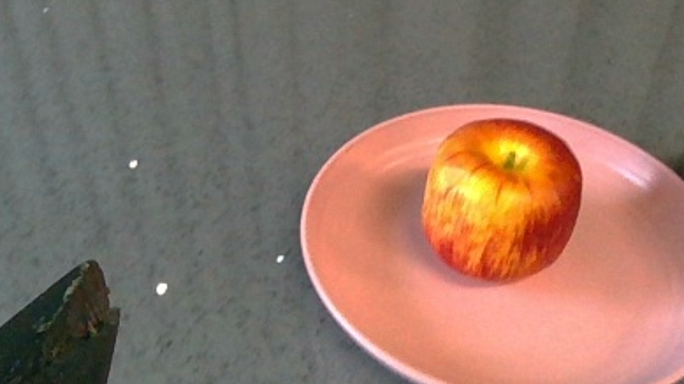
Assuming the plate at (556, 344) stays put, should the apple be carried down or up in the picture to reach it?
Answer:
down
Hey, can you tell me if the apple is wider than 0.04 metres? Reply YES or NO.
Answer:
YES
